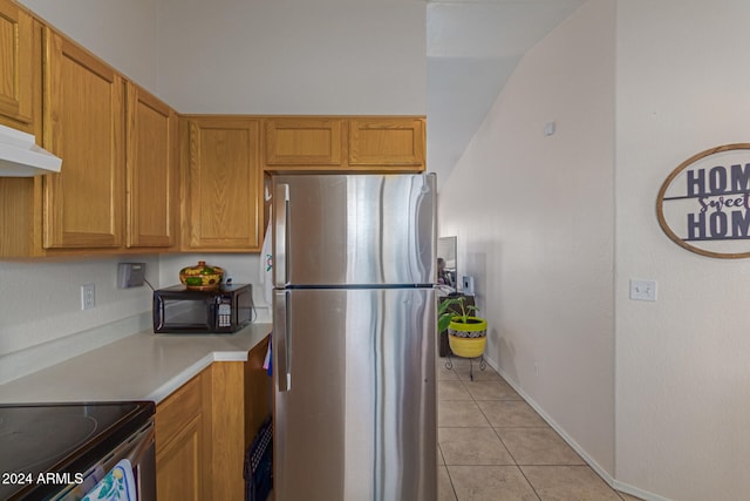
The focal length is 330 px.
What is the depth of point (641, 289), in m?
1.858
